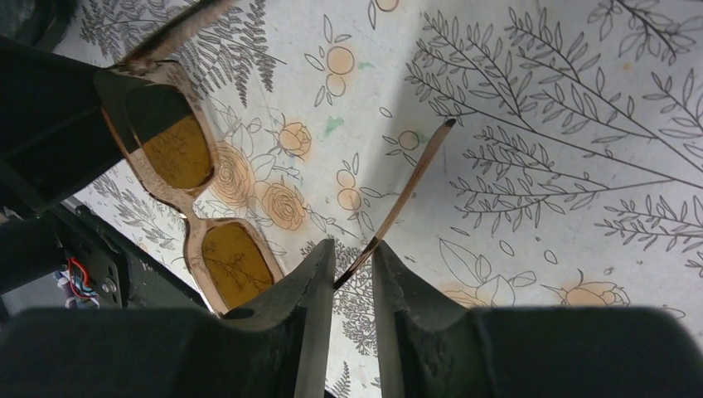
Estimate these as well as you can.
How far back from the lens is the sunglasses at pixel 236,261? Report lengths in cm. No need to be exact. Reply in plain English. Looking through the camera, the sunglasses at pixel 236,261 are about 23 centimeters away.
Find the distance between the point at 602,34 and the sunglasses at pixel 236,261. Report lengths in cm. No need to be exact. Reply in plain English. The direct distance between the point at 602,34 and the sunglasses at pixel 236,261 works out to 21 centimeters.
At what distance from the camera does the point at 283,210 appear? Report lengths in cm. No need to be exact. Reply in plain English. The photo places the point at 283,210 at a depth of 19 centimeters.
camera to the point at 565,156 distance pls
Report lengths in cm. No need to be exact. Reply in plain English. From where the picture was taken, the point at 565,156 is about 12 centimeters away.
What distance separates the point at 643,45 from the camera? Report lengths in cm. No need to be exact. Reply in plain English. The camera is separated from the point at 643,45 by 10 centimeters.
